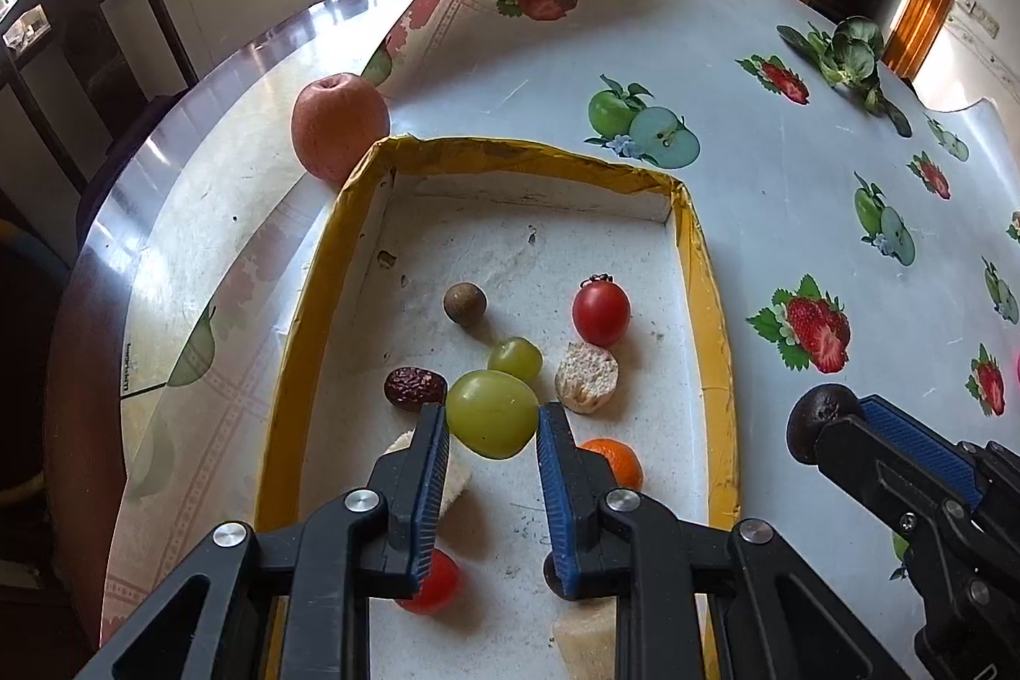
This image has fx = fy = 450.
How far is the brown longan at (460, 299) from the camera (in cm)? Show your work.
Actual span: about 2.2 cm
Endpoints: (449, 288), (481, 319)
Span in pixels = sqrt((481 - 449)^2 + (319 - 288)^2) = 45 px
Distance from the camera = focal length * actual span / span in pixels = 450 * 2.2 / 45 = 22.0 cm
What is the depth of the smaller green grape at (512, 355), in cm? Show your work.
Actual span: about 2.5 cm
Endpoints: (492, 348), (542, 366)
Span in pixels = sqrt((542 - 492)^2 + (366 - 348)^2) = 53 px
Distance from the camera = focal length * actual span / span in pixels = 450 * 2.5 / 53 = 21.2 cm
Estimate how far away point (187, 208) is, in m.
0.322
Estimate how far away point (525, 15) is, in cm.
34.9
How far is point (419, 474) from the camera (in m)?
0.093
